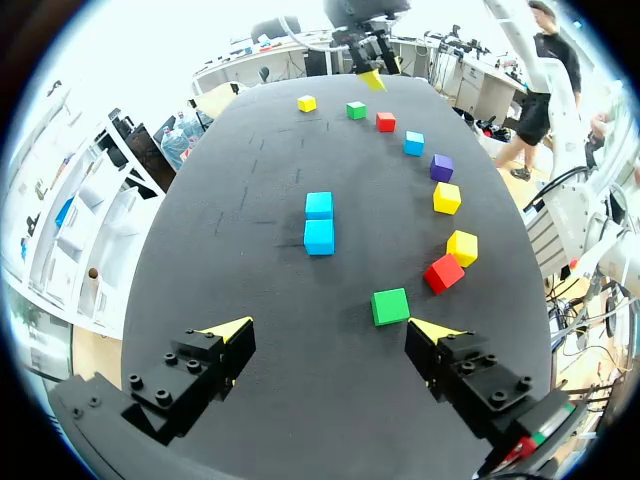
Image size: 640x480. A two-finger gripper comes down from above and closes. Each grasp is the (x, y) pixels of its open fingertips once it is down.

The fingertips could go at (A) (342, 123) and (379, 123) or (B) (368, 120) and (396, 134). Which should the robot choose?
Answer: B

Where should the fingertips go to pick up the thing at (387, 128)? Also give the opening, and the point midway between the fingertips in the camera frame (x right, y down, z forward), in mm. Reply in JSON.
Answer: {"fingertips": [[371, 125], [397, 125]], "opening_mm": 53, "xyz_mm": [109, -234, 358]}

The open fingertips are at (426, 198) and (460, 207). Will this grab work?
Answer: Yes

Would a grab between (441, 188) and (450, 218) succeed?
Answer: Yes

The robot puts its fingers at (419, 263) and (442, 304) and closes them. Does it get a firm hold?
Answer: Yes

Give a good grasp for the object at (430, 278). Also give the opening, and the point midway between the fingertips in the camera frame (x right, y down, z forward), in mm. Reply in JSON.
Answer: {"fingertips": [[425, 261], [454, 292]], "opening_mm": 50, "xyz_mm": [126, 37, 213]}

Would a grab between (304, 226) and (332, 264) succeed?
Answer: Yes

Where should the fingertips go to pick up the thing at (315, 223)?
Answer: [[299, 242], [343, 240]]

